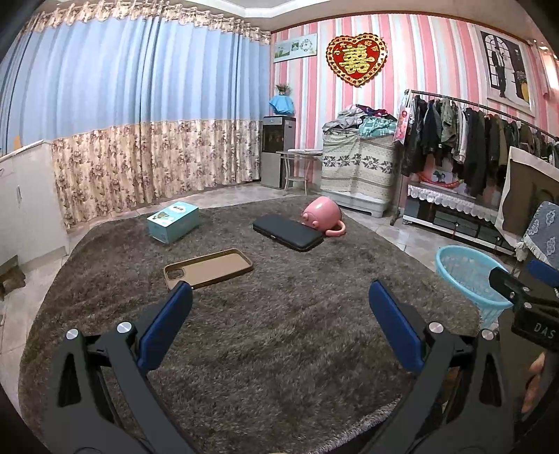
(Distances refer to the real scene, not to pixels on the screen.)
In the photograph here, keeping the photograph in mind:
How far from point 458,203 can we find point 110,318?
232.7 centimetres

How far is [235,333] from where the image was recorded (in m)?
0.23

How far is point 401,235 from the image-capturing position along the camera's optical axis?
5.510 feet

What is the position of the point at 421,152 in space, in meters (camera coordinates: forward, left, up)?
(1.632, -1.341, 0.658)

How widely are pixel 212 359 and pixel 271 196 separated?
2476 mm

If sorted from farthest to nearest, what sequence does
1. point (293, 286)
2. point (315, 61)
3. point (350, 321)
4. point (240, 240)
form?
point (315, 61) > point (240, 240) > point (293, 286) > point (350, 321)

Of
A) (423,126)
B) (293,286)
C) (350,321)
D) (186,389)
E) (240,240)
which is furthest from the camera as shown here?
(423,126)

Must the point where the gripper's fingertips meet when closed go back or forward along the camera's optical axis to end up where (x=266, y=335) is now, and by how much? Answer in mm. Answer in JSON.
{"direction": "forward", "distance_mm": 96}

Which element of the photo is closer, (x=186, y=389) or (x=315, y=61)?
(x=186, y=389)

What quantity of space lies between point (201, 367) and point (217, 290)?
5.18 inches

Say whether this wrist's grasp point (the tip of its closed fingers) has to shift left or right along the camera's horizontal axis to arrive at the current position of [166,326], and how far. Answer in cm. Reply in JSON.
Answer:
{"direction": "left", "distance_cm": 4.7}

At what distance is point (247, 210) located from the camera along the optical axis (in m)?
0.58

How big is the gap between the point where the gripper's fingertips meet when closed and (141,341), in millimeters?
89

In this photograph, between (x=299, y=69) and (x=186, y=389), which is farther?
(x=299, y=69)

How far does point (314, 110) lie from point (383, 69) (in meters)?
1.13

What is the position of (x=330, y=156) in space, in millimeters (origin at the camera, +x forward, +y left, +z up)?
(2204, -552, 702)

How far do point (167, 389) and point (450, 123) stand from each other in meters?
2.07

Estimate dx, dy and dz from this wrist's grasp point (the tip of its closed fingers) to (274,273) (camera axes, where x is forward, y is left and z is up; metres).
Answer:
(0.215, 0.007, -0.048)

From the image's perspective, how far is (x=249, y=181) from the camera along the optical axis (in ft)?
10.57

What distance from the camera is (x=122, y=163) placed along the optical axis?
70.06 inches

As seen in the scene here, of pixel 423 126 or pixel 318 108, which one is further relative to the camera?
pixel 318 108

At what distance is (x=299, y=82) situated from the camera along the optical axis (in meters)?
2.62

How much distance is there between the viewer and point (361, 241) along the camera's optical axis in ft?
1.46

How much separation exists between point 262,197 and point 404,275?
2316 millimetres

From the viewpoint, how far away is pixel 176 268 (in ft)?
1.12

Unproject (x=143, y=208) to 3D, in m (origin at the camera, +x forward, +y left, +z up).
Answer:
(2.089, 1.534, 0.155)

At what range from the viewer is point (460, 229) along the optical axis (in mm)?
1530
